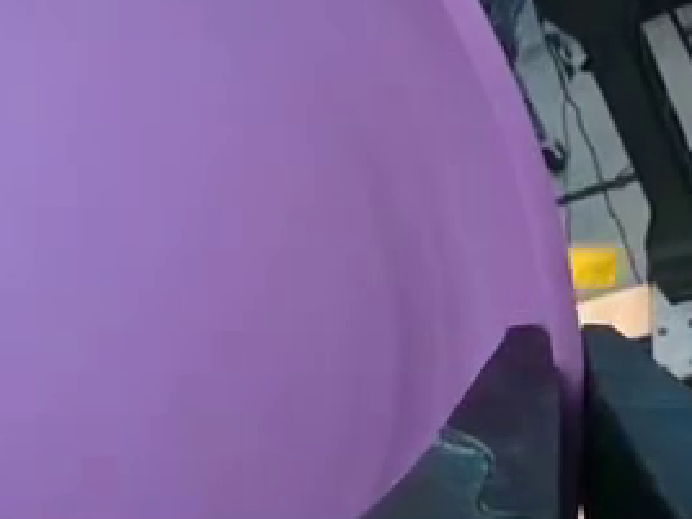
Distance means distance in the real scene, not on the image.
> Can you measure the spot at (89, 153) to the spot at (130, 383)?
0.042 meters
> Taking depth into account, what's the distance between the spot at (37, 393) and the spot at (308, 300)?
0.062 meters
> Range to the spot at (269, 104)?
0.132 meters
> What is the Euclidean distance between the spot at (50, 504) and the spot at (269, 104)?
0.092 meters
